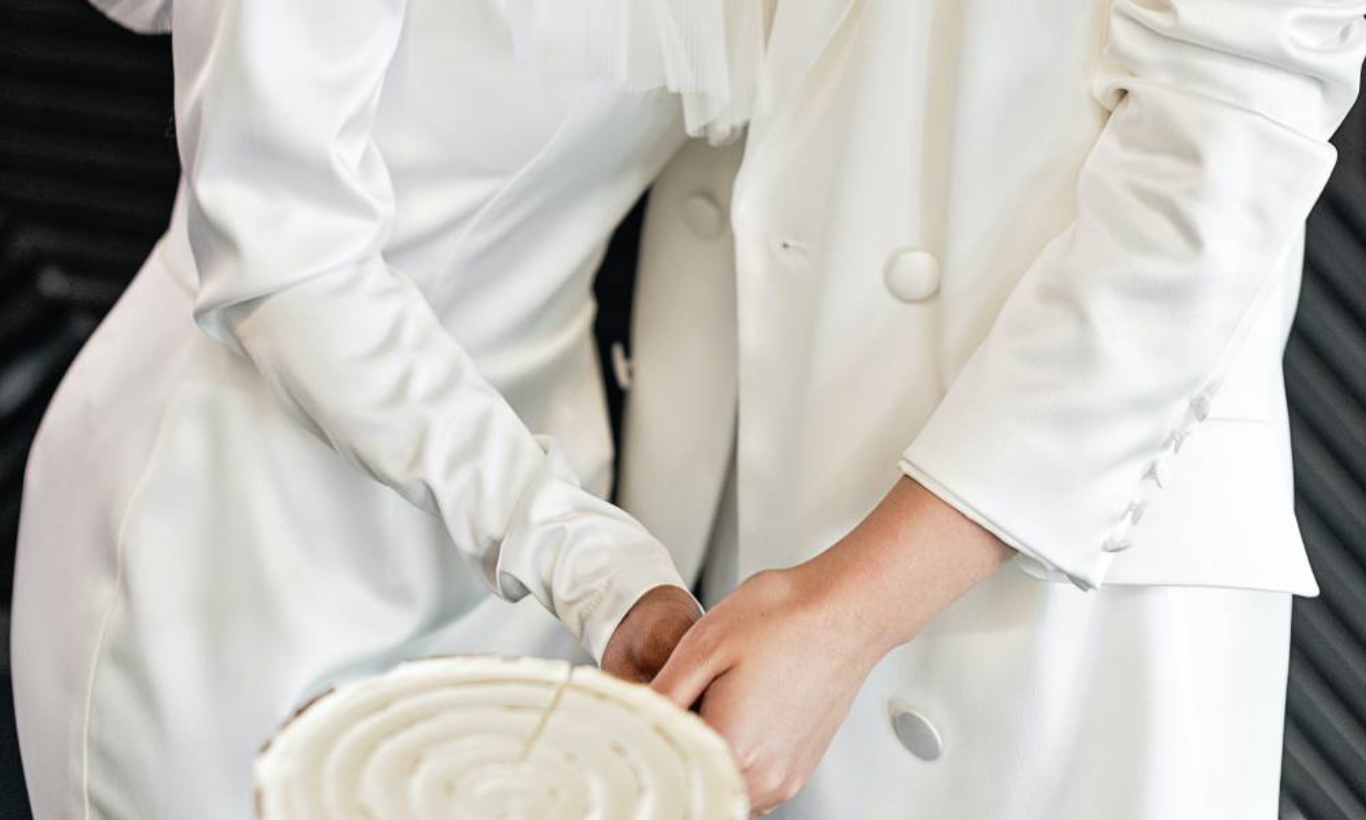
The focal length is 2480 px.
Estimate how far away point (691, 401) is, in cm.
167.2
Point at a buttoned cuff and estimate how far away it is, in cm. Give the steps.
Location: (1007, 537)
Endpoints: (898, 466), (1094, 586)
Size in pixels = √((1094 - 898)² + (586 - 466)²) = 230 px
True size ≈ 13.0 cm
Distance from the camera = focal length × true size / size in pixels = 2480 × 13.0 / 230 = 140.2 cm
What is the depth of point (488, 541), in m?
1.46
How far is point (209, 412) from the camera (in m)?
1.55
